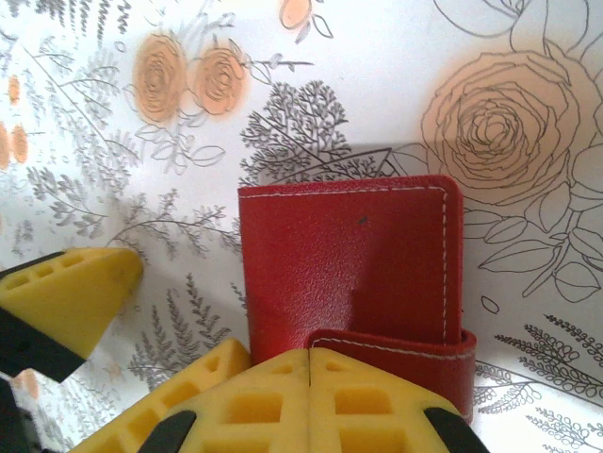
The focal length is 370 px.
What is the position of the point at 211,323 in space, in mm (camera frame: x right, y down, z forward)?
(-42, 44, 168)

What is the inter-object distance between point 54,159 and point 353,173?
0.729 ft

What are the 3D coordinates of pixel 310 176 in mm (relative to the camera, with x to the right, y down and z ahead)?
(2, -17, 129)

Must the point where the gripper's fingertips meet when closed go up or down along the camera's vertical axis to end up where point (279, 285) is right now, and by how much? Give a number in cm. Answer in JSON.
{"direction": "up", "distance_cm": 1.9}

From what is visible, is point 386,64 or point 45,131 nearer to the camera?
point 386,64

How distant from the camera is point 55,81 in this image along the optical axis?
229 mm

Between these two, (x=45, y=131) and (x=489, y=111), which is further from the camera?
(x=45, y=131)

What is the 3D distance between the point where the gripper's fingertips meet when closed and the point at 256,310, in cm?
2.7

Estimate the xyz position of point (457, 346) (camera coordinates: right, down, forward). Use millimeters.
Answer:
(34, 26, 80)

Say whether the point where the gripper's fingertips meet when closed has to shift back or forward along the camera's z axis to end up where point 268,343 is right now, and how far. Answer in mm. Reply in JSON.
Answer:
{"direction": "forward", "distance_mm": 21}

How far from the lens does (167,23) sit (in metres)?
0.163

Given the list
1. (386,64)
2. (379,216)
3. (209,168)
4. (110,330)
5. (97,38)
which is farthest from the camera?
(110,330)

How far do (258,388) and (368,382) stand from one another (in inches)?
0.85

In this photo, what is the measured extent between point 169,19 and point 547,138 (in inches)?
6.16

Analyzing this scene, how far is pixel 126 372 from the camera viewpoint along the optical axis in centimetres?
21.9

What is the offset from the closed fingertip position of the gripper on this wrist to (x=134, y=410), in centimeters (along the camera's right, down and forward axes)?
(-5.0, 1.7, 1.2)

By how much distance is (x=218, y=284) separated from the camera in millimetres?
163

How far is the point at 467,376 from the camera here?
83mm

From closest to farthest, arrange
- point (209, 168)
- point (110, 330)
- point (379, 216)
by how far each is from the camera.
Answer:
1. point (379, 216)
2. point (209, 168)
3. point (110, 330)

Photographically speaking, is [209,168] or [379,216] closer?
[379,216]

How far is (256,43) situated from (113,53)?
100 mm

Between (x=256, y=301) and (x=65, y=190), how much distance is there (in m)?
0.195

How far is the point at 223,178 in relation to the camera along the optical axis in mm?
153

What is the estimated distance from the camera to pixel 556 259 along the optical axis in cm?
9.0

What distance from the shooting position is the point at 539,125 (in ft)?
0.292

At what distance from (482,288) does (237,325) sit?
100 mm

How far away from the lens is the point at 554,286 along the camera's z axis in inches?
3.58
